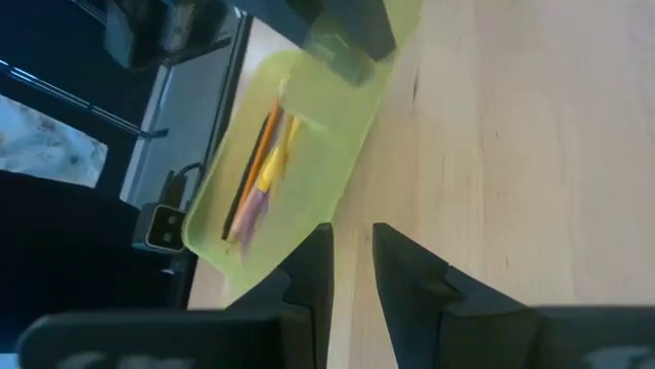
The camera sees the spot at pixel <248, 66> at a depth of 42.7 cm.
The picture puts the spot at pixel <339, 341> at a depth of 24.8 cm.
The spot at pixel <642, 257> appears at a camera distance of 18.2 cm.
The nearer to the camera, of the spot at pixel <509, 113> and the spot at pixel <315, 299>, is the spot at pixel <315, 299>.
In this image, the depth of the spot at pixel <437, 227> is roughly 24.1 cm.
